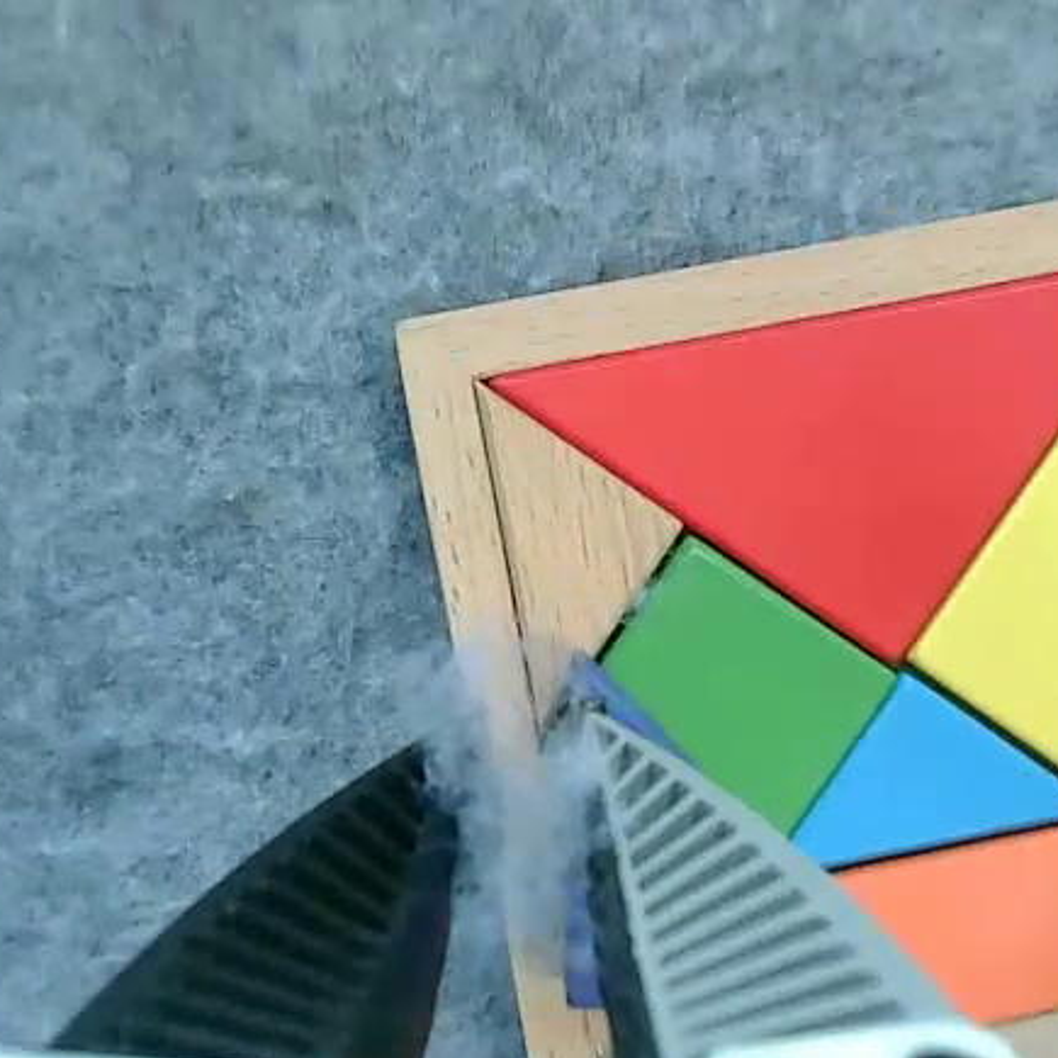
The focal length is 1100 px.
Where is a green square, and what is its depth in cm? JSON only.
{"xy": [755, 687], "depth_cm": 15.0}
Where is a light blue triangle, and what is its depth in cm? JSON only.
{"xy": [927, 779], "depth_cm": 15.1}
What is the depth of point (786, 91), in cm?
15.7
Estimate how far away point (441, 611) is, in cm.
15.7
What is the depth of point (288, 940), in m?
0.094
